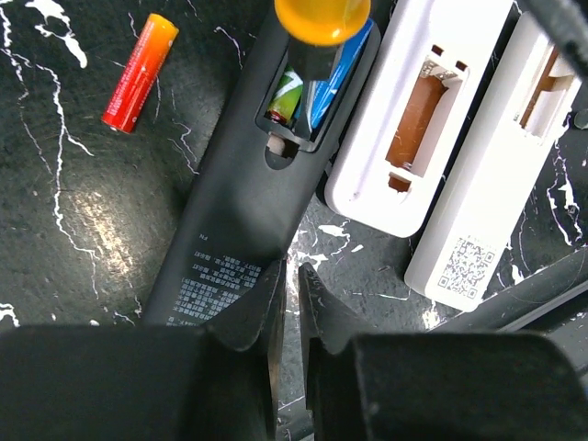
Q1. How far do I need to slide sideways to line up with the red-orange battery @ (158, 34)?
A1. 47 mm to the left

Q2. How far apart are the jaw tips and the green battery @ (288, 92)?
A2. 70 mm

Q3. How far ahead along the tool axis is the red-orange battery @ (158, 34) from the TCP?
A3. 51 mm

